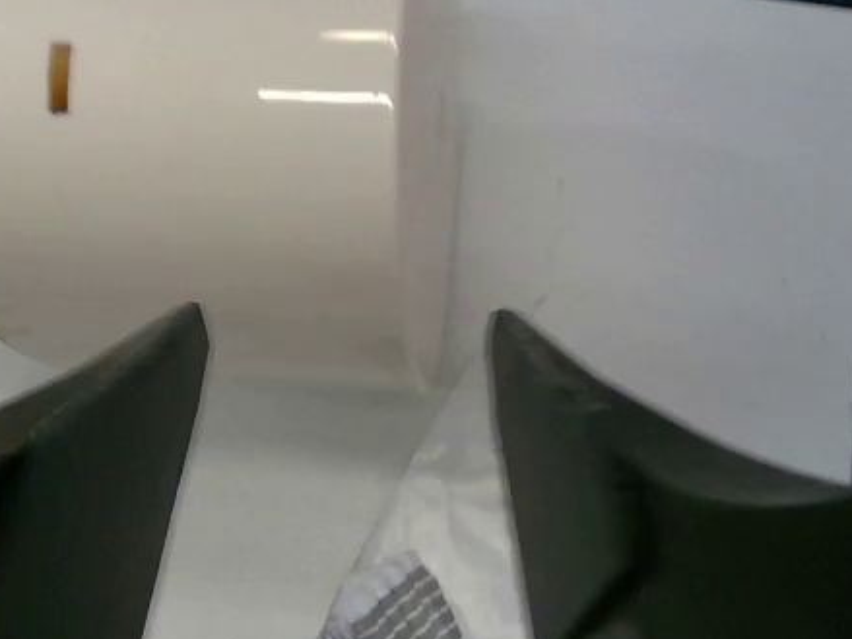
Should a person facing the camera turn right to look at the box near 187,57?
yes

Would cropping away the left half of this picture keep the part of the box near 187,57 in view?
no

